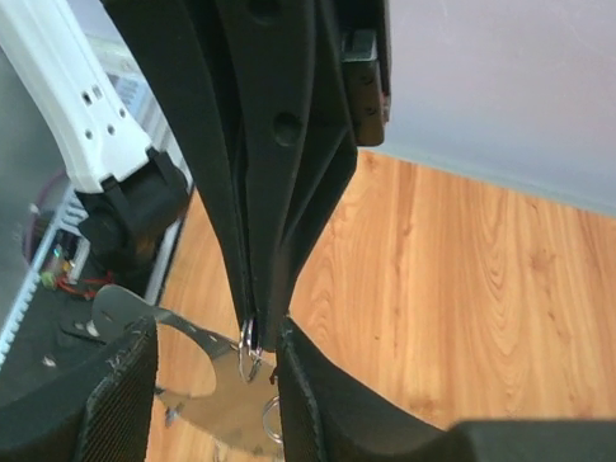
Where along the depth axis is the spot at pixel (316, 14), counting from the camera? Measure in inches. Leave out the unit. 5.3
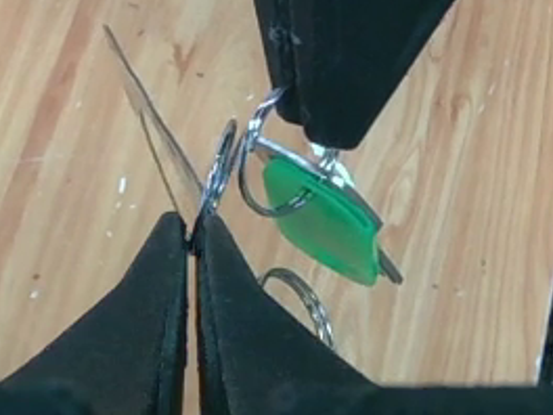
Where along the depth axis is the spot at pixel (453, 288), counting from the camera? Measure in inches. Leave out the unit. 16.8
